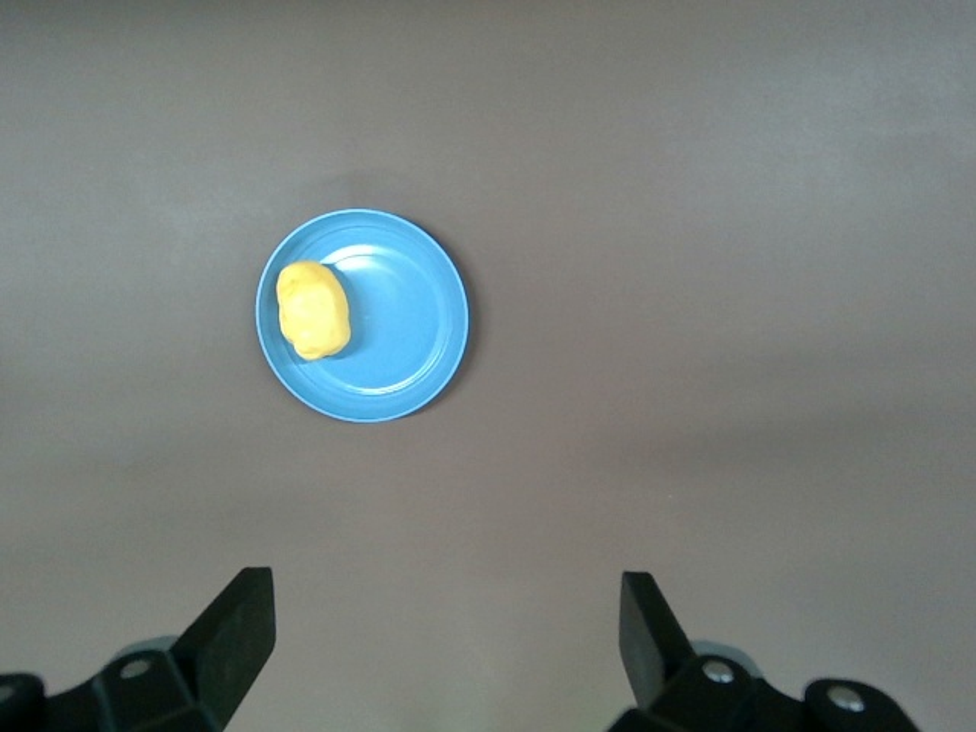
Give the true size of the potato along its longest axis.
8.7cm.
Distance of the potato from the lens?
51.8cm.
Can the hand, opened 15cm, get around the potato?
Yep.
